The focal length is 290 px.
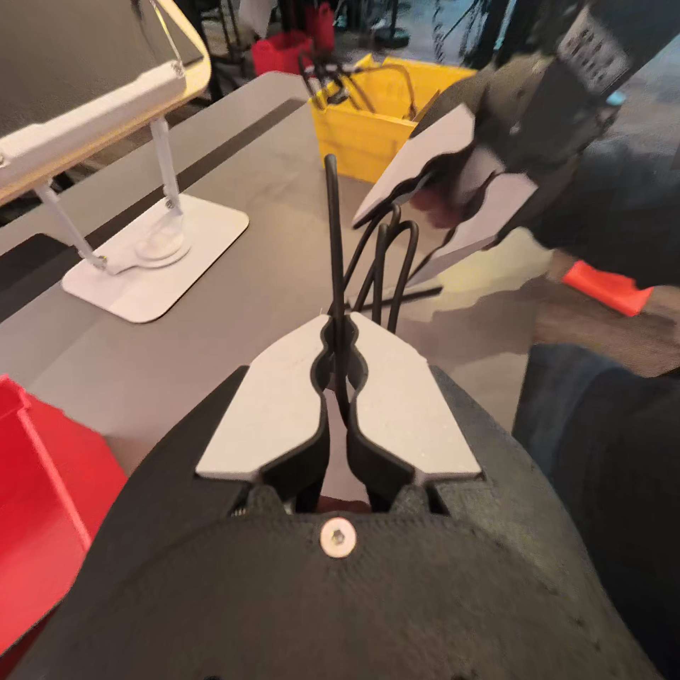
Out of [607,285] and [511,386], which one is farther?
[607,285]

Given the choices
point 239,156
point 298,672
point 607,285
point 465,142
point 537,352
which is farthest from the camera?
point 607,285

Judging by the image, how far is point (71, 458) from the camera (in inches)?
7.65

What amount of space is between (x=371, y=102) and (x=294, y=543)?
71.4 centimetres

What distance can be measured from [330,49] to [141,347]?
12.377 ft

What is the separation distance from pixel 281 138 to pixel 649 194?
0.578m

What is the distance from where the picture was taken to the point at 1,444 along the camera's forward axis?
0.219 m

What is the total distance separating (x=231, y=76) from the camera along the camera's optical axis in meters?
2.554

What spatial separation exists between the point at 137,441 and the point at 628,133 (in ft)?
10.339

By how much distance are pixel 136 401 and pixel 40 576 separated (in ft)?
0.466

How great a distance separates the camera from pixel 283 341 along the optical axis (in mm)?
106

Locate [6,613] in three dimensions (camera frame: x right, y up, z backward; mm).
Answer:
(-245, -201, -209)

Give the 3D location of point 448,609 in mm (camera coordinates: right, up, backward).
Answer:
(16, -39, -41)

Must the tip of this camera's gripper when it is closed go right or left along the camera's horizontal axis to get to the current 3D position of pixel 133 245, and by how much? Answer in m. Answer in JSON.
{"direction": "left", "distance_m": 0.295}

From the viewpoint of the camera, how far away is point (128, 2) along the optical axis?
11.14 inches

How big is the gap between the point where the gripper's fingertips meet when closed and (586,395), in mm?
346

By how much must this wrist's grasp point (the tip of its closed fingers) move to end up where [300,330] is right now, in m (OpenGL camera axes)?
(-0.016, -0.007, 0.031)

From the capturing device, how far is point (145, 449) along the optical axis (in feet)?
0.889

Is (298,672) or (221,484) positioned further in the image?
(221,484)

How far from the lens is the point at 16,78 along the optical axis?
0.225 metres

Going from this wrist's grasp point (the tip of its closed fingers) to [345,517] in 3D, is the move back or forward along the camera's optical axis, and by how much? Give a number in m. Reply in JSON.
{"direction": "back", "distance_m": 0.091}

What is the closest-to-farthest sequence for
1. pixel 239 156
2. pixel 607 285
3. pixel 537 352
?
pixel 537 352, pixel 239 156, pixel 607 285

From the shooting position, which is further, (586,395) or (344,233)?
(344,233)

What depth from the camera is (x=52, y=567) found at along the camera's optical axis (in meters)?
0.223

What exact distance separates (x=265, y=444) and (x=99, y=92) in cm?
37.0

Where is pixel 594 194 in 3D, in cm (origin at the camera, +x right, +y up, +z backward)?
(23.2, 13.3, -26.0)

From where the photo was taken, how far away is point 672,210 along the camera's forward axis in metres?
0.252
